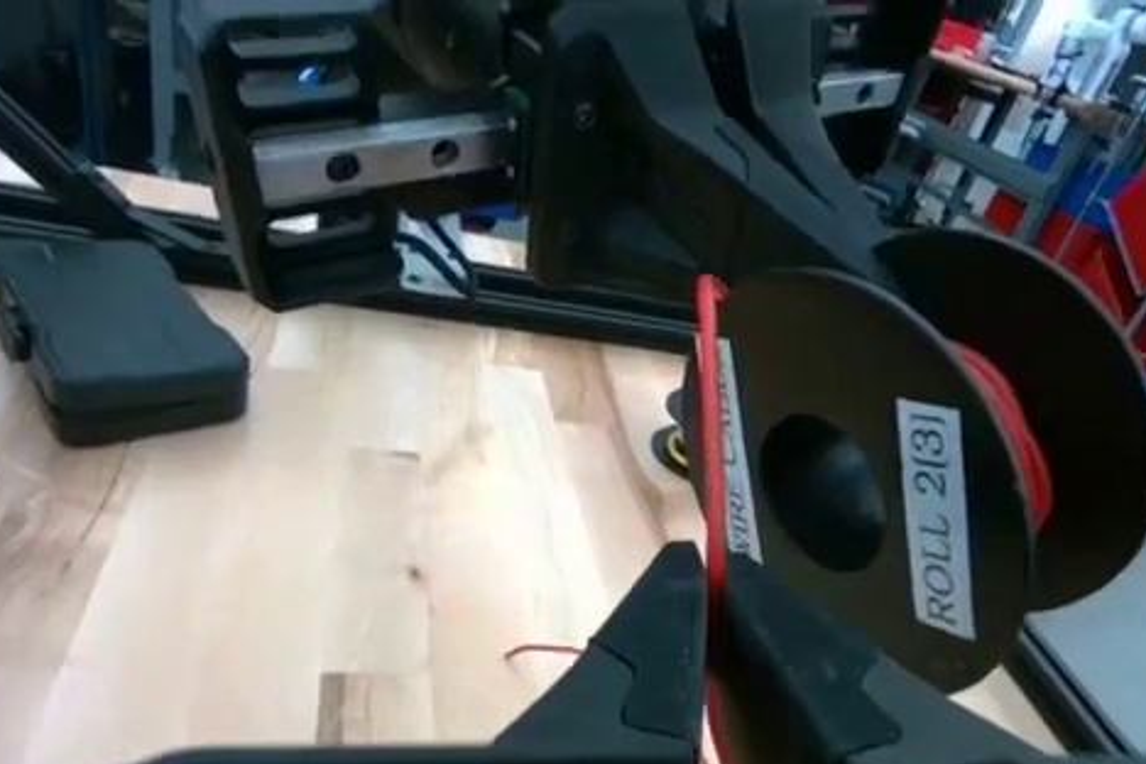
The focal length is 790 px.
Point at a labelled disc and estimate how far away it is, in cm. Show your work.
Location: (1000, 297)
Edges: (975, 234), (1122, 566)
Size in the image = √((1122 − 975)² + (566 − 234)²) = 363 px
True size ≈ 5.3 cm
Depth = focal length × true size ÷ size in the image = 790 × 5.3 ÷ 363 = 11.5 cm
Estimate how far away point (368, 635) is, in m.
0.34
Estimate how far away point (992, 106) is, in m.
3.59
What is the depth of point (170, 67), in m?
2.03
